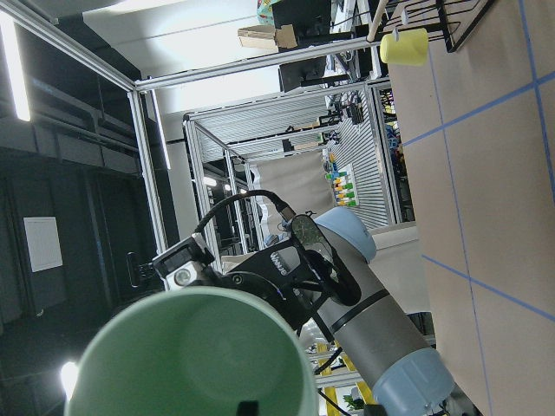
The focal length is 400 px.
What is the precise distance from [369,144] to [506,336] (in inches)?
63.17

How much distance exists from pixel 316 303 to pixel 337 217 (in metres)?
0.16

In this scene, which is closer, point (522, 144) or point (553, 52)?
point (553, 52)

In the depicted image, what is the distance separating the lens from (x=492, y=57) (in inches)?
29.00

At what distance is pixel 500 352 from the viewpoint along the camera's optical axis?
0.94m

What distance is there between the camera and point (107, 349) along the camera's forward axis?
0.575ft

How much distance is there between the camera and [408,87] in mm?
1250

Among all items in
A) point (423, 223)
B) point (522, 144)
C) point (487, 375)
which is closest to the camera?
point (522, 144)

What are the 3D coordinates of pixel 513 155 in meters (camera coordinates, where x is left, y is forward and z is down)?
(-0.432, 0.730, -0.093)

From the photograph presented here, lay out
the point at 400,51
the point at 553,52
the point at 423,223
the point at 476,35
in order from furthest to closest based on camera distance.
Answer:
the point at 423,223 > the point at 400,51 > the point at 476,35 > the point at 553,52

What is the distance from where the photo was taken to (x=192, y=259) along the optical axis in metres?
0.26

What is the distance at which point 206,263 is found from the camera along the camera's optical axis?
26.7 centimetres

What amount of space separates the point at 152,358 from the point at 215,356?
0.136ft

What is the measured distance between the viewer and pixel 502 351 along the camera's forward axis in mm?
934

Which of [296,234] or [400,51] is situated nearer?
[296,234]

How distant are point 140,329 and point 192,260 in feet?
0.23

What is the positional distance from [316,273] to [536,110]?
1.727ft

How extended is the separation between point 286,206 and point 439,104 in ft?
2.70

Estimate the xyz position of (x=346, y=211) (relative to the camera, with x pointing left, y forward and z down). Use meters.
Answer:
(-0.088, 0.511, 0.006)

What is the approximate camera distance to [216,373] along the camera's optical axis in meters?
0.23

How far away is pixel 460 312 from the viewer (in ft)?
3.82

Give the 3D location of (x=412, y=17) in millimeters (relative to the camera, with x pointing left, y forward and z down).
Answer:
(-358, 1064, -503)

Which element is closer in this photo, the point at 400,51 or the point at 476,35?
the point at 476,35
